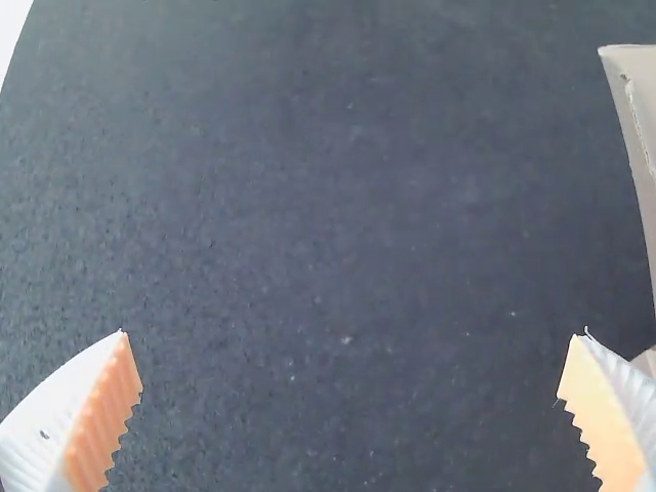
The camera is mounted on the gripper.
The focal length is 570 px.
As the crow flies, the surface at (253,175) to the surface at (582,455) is 26 cm.
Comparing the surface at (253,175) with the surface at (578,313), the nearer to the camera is the surface at (578,313).
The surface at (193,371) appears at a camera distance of 30 cm.
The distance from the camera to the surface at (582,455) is 27 cm.
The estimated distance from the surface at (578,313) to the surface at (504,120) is 14 cm.
